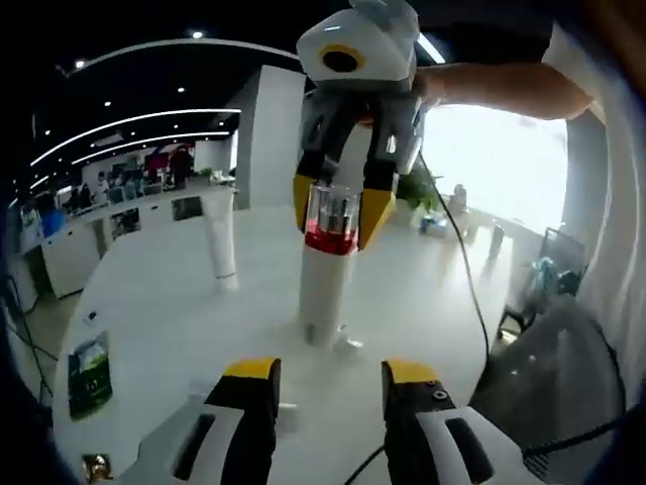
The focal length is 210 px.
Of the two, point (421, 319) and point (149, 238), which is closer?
point (421, 319)

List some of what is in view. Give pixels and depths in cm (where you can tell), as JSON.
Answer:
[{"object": "mesh chair", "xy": [550, 374]}, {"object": "bottle", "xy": [326, 266], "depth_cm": 16.2}, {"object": "table", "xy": [152, 322]}, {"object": "tall white tube", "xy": [218, 243], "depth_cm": 32.5}, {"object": "plant", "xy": [415, 190], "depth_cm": 96.0}]

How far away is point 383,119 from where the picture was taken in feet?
0.41

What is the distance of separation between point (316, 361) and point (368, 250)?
1.449 ft

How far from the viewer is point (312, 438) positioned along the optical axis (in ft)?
0.52

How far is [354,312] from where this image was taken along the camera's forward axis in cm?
35.6

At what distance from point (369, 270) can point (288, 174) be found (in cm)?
256.0

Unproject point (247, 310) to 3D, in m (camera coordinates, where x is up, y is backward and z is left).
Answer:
(-0.078, -0.330, 0.141)

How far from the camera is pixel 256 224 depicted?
79.8cm

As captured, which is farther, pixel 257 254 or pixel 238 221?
pixel 238 221

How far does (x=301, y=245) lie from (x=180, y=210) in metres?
2.82

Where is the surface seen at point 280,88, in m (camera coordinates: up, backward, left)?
(2.266, -2.001, 0.682)

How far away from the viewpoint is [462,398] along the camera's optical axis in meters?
0.19

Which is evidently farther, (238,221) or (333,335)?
(238,221)

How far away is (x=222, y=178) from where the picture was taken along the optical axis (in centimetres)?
404.7

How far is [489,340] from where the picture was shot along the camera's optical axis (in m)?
0.29

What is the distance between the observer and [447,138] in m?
1.83

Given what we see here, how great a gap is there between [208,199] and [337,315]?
0.28m
